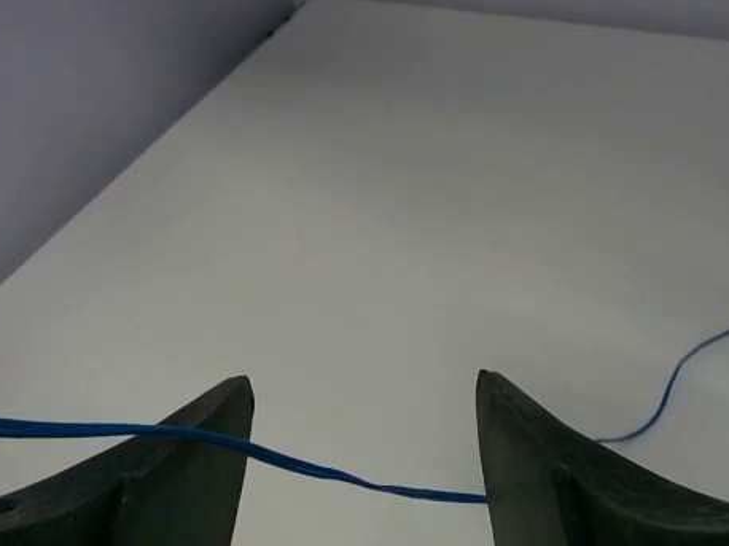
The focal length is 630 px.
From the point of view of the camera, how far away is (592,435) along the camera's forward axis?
11.16 inches

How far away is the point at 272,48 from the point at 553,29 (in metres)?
0.32

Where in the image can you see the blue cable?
[350,479]

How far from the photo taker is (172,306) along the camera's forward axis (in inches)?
18.80

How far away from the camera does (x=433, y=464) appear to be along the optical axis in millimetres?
308

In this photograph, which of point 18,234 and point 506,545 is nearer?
point 506,545

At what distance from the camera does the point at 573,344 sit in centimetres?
31.7

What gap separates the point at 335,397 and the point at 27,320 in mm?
333

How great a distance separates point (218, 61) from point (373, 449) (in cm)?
57.2

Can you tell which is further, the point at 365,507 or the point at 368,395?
the point at 368,395

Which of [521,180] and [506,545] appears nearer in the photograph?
[506,545]

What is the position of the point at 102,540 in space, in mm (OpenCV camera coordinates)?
(-30, 31, 71)

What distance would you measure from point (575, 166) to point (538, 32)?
167 millimetres

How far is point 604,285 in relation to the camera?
332mm

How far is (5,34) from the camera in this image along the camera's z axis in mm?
615

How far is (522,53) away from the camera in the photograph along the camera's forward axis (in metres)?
0.50

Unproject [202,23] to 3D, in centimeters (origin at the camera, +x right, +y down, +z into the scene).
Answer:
(-18.1, -28.0, 72.7)

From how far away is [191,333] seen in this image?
44.8cm
